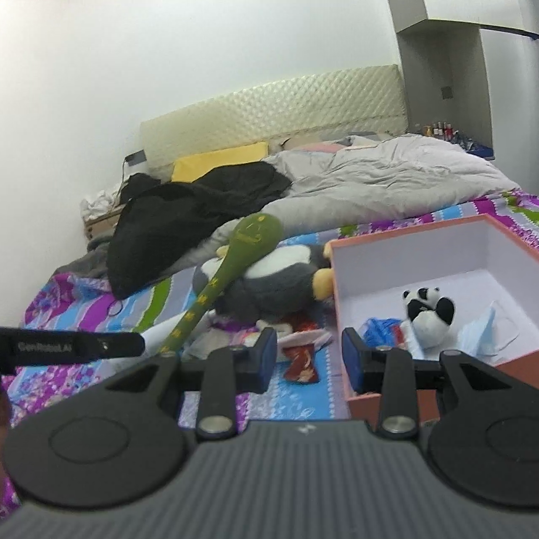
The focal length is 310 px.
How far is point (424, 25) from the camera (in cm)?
140.6
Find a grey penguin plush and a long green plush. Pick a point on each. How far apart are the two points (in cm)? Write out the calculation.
Grey penguin plush: pixel (292, 278), depth ≈ 50.5 cm
Long green plush: pixel (257, 234), depth ≈ 57.7 cm
Difference in the image plane ≈ 10.4 cm
Depth difference = 57.7 - 50.5 = 7.2 cm
Total distance = √(difference in the image plane² + depth difference²) = √(10.4² + 7.2²) = 12.6 cm
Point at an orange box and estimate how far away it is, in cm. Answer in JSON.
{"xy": [479, 264], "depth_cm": 55.9}
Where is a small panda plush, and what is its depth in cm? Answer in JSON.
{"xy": [430, 312], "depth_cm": 42.0}
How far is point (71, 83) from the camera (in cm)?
150.3
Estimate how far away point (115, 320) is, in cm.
64.5
